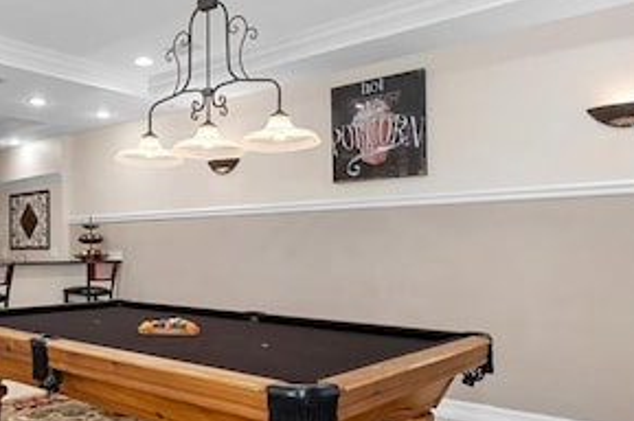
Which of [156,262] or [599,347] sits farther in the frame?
[156,262]

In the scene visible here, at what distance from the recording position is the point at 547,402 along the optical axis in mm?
4125

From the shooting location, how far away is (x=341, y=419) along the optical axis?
5.99ft

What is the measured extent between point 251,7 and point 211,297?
2709mm

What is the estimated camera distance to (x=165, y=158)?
3.49 meters

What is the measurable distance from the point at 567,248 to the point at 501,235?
0.40 metres

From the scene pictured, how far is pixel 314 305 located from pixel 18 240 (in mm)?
4938

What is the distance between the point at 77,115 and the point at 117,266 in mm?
1680

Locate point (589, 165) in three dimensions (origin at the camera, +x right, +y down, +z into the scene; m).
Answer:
(1.59, -0.26, 4.07)

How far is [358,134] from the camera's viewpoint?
491 cm

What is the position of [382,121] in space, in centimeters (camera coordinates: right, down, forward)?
(45, -66, 481)

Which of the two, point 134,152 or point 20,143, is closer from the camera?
point 134,152

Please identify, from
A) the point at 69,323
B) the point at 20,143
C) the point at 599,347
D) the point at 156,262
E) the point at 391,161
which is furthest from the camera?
the point at 20,143

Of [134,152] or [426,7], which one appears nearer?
[134,152]

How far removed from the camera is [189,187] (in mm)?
5924

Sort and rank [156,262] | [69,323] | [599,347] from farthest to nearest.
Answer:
[156,262] → [599,347] → [69,323]

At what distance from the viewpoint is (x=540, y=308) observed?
4.18 metres

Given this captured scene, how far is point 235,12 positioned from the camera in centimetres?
422

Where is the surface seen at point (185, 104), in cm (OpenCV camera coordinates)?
(-132, -103, 587)

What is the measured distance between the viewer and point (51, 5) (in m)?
3.85

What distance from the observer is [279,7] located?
4.16 metres

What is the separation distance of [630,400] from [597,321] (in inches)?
18.6

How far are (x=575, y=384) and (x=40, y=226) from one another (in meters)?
6.23
